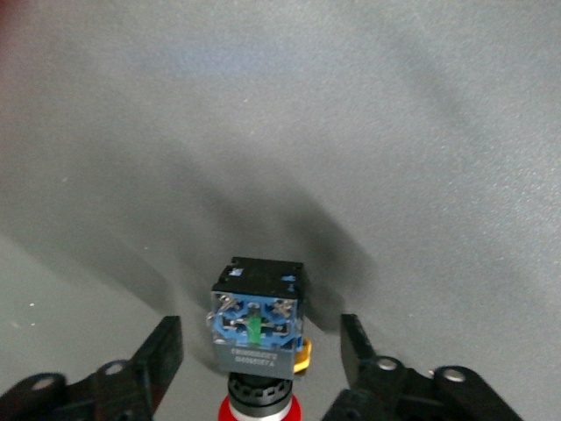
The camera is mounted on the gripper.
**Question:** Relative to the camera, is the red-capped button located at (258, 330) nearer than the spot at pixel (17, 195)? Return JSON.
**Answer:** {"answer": true}

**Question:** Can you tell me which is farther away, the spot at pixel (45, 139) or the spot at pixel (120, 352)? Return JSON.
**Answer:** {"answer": "spot at pixel (120, 352)"}

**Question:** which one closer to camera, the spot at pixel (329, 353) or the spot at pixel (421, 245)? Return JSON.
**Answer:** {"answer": "spot at pixel (421, 245)"}

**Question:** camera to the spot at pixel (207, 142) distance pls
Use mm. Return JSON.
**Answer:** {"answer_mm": 139}

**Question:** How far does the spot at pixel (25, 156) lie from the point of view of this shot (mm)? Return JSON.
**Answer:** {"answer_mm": 153}

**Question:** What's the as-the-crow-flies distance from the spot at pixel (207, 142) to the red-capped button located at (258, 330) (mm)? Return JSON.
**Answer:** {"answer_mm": 77}

